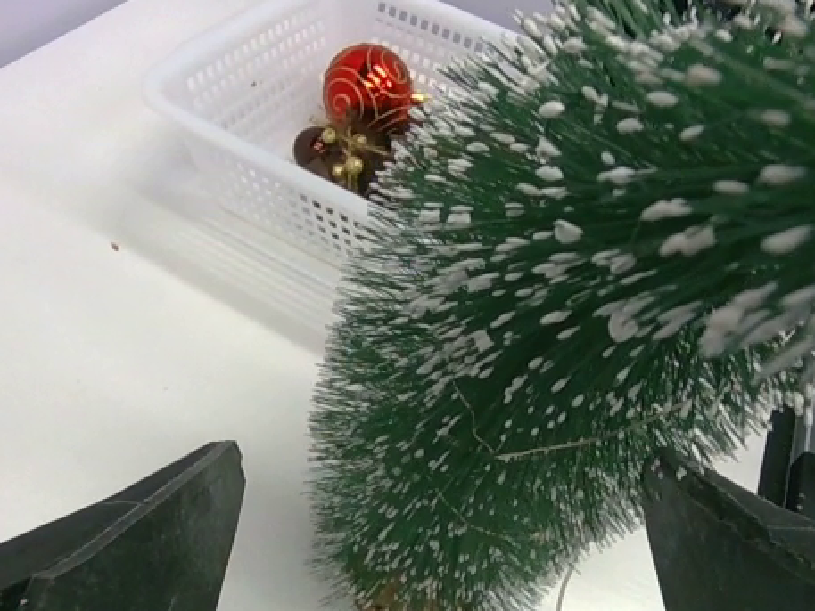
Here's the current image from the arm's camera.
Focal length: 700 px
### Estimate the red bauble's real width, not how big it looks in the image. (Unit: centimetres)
7 centimetres

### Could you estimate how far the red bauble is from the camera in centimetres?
56 centimetres

